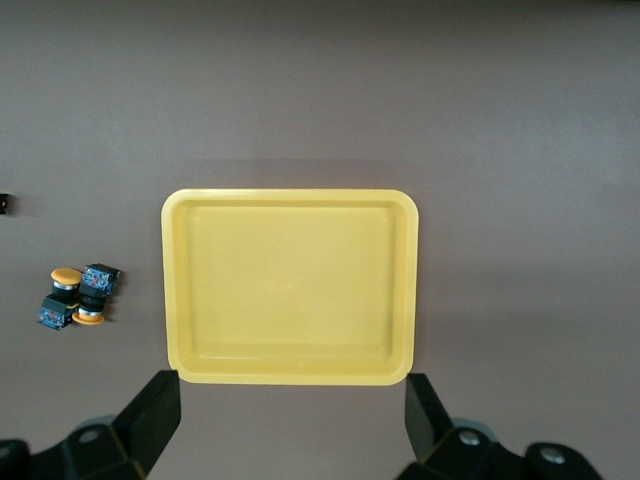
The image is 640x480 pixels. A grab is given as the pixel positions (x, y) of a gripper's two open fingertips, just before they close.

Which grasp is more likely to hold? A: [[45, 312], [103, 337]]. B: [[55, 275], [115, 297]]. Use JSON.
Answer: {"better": "B", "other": "off_balance"}

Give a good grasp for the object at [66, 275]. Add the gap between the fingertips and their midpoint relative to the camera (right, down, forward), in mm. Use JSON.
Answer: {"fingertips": [[58, 267], [112, 302]], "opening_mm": 90, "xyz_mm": [-332, 61, 538]}

